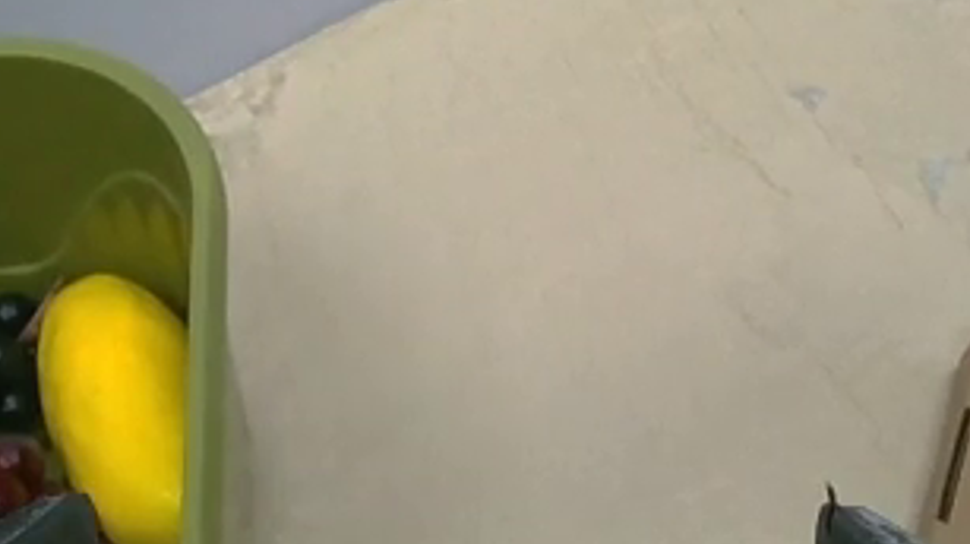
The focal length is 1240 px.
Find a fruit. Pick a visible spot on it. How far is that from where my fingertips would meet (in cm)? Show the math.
Where the fingertips would meet: at (451, 530), depth: about 14.8 cm
Fruit: at (115, 346), depth: about 41.8 cm
Forward = object depth - fingertip depth = 41.8 - 14.8 = 27.0 cm
Right of the fingertips: about -12.9 cm
Down from the fingertips: about -1.8 cm
Straight-line distance = sqrt(forward^2 + right^2 + down^2) = sqrt(27.0^2 + (-12.9)^2 + (-1.8)^2) = 30.0 cm
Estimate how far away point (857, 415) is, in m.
0.502
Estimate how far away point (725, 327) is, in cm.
52.5
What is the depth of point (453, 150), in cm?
57.8
